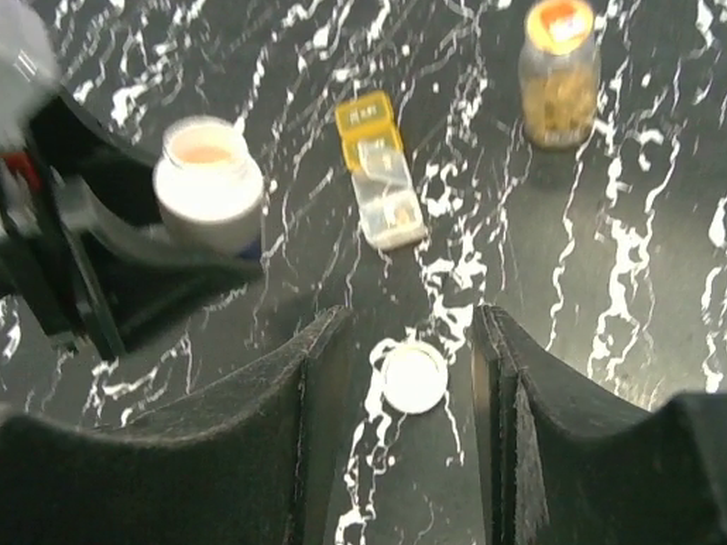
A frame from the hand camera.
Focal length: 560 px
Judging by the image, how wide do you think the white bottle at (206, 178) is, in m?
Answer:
Close to 0.050 metres.
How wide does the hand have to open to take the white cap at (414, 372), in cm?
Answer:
Roughly 4.2 centimetres.
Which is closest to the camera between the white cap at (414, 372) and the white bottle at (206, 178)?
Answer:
Looks like the white bottle.
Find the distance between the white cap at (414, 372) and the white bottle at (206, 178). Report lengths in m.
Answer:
Around 0.170 metres.
